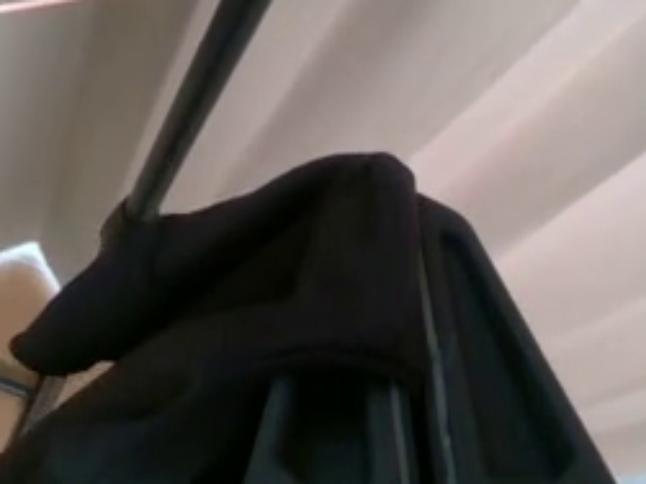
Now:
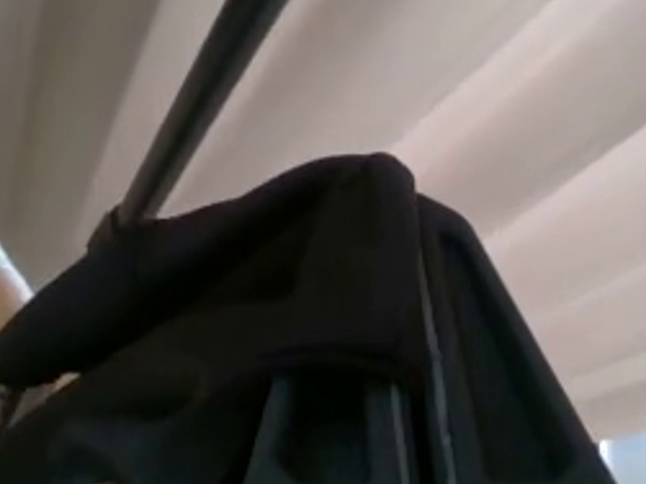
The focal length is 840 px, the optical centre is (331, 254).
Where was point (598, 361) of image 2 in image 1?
[606, 393]
